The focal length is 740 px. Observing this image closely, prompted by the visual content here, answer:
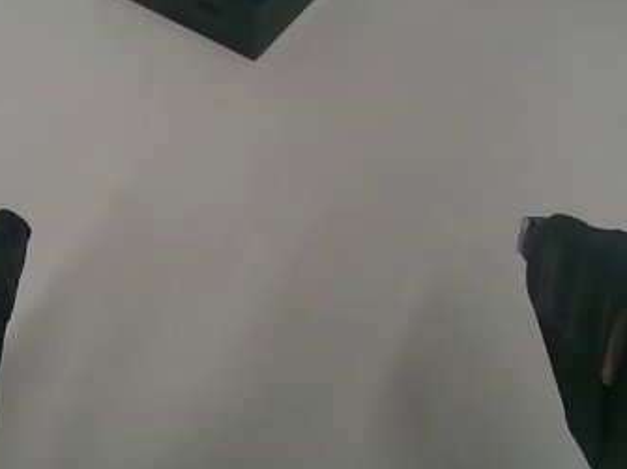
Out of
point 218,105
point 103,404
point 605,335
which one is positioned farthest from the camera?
point 218,105

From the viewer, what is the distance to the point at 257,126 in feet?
0.571

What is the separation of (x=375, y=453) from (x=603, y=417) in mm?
57

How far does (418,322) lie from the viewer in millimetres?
148

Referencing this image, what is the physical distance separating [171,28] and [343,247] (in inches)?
3.13

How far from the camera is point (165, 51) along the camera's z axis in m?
0.185

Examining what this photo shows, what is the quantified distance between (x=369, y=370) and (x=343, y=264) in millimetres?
23

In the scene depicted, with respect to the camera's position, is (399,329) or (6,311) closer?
(6,311)

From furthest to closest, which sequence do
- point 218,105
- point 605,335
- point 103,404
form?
point 218,105 → point 103,404 → point 605,335

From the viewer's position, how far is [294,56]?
0.188 meters

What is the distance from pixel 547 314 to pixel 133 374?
7.6 centimetres

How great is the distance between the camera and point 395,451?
13.6 centimetres

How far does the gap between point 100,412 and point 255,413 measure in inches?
1.11

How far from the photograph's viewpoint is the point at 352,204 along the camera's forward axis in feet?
0.535

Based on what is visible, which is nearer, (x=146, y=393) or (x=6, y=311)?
(x=6, y=311)

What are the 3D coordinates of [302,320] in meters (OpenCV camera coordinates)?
(-0.003, 0.017, 0.148)

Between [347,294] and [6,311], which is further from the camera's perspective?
[347,294]

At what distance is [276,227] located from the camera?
15.8 cm

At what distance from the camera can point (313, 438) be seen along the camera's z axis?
136 millimetres

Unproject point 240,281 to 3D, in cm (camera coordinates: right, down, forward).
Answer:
(-1.5, 0.9, 15.1)

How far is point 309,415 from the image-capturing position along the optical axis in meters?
0.139

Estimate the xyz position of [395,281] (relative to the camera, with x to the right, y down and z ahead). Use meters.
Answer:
(0.016, 0.009, 0.153)

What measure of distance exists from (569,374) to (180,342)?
0.075 meters
